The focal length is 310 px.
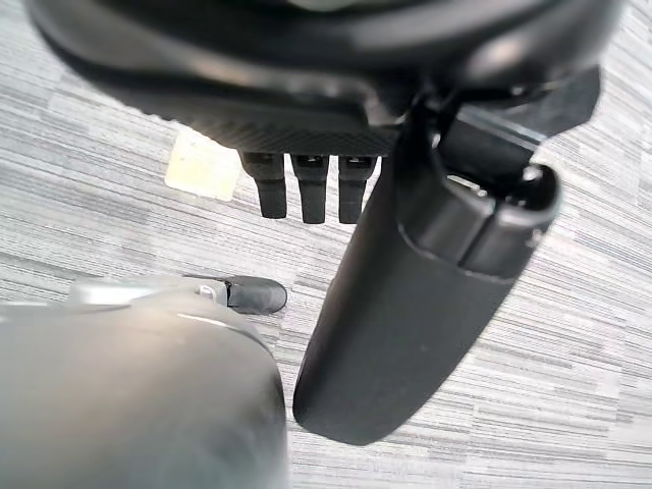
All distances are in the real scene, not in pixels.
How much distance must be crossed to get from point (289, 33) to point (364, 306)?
51 millimetres

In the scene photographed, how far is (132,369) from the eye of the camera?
0.109 m

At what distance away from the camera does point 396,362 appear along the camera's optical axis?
0.074m

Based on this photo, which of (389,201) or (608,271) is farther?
(608,271)

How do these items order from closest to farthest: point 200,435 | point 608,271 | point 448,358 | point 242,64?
point 242,64 → point 448,358 → point 200,435 → point 608,271

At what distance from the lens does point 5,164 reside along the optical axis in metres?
0.493

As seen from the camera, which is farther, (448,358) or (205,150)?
(205,150)

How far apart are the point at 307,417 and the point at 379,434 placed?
22mm

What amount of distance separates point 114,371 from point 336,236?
20.80 inches

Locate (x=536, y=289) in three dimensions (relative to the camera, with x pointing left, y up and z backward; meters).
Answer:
(-0.462, -0.079, -0.731)

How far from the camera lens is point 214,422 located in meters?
0.106

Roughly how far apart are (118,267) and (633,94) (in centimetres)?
126.6

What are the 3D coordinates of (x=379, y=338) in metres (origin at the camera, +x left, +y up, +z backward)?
(-0.009, -0.019, -0.071)

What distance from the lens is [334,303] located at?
0.075 meters

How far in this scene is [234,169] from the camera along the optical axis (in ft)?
1.885

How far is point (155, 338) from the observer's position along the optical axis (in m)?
0.129

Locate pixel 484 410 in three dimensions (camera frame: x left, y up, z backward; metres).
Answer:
(-0.328, -0.351, -0.706)

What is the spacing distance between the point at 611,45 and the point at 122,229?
120.6 centimetres

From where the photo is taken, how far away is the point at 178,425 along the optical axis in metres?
0.098

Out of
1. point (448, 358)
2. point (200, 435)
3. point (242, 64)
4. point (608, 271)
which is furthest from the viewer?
point (608, 271)

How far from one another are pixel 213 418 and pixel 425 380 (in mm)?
76

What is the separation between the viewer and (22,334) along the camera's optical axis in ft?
0.347
